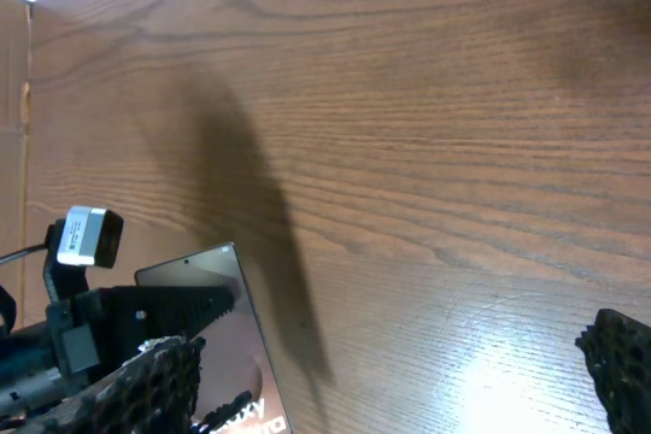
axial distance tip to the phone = 0.156 m
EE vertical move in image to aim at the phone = down
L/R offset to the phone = left: 0.113 m
